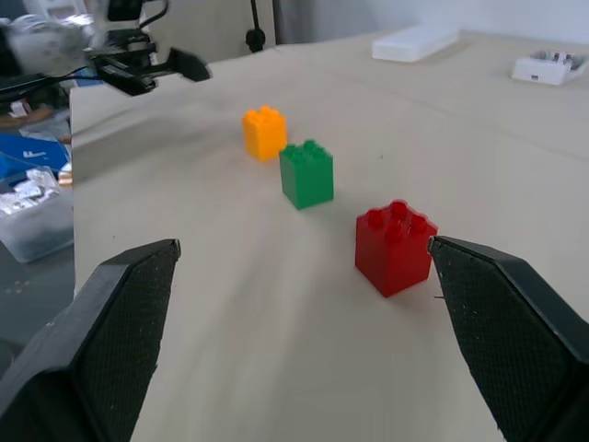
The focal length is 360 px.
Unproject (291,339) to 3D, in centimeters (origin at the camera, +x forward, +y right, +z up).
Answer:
(18.2, 0.1, -6.0)

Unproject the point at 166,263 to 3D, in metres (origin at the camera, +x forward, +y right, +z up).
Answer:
(0.090, -0.030, -0.011)

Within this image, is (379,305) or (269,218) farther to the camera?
(269,218)

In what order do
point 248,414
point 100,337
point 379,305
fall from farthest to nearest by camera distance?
1. point 379,305
2. point 248,414
3. point 100,337

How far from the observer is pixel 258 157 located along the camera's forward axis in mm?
347

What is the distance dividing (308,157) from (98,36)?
28.9 cm

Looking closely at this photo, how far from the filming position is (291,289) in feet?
0.689

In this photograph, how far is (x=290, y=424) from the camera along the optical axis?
0.148 m

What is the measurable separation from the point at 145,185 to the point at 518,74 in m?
0.485

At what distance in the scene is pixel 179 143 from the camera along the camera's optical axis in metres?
0.401

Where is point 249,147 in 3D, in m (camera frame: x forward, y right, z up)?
(0.357, -0.038, 0.072)

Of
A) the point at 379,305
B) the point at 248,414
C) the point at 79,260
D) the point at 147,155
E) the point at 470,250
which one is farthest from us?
the point at 147,155

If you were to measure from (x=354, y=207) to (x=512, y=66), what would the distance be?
1.383 feet

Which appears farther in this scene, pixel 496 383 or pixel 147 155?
pixel 147 155

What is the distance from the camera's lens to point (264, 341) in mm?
184

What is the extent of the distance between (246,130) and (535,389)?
32.4 cm

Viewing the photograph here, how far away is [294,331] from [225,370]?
3.9 cm

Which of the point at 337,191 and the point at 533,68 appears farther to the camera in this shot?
the point at 533,68

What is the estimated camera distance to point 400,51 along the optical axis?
598 mm

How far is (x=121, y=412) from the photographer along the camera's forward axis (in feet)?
0.215

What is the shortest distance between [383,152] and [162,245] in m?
0.281

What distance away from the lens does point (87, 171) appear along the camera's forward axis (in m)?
0.362

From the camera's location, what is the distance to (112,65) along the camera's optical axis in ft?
1.261
